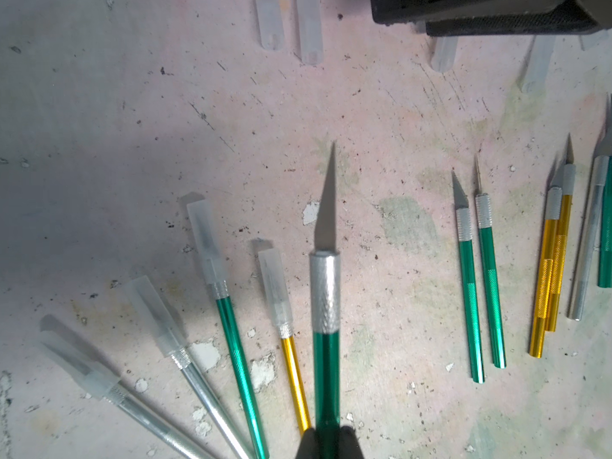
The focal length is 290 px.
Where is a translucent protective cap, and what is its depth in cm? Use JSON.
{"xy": [141, 294], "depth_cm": 14.6}
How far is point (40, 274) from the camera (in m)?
0.14
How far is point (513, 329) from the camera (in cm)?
20.8
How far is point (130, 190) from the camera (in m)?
0.14
